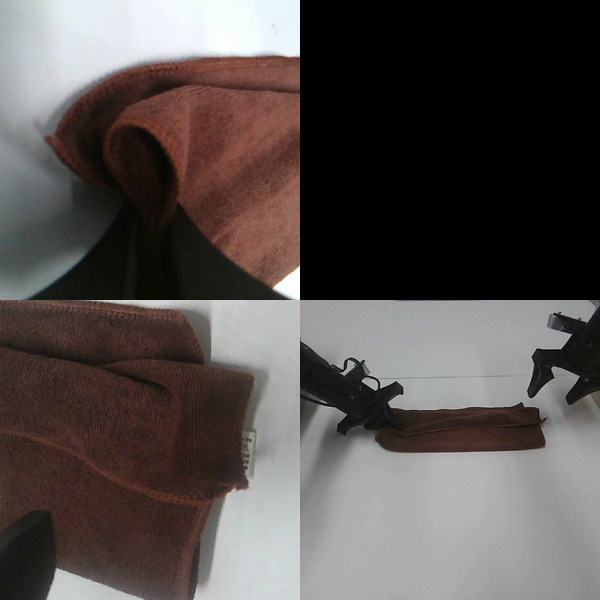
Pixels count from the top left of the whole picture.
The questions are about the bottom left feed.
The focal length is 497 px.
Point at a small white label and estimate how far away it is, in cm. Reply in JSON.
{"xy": [249, 449], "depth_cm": 19.1}
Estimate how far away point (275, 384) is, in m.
0.183
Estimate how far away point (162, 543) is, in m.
0.208
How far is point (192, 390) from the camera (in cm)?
18.6
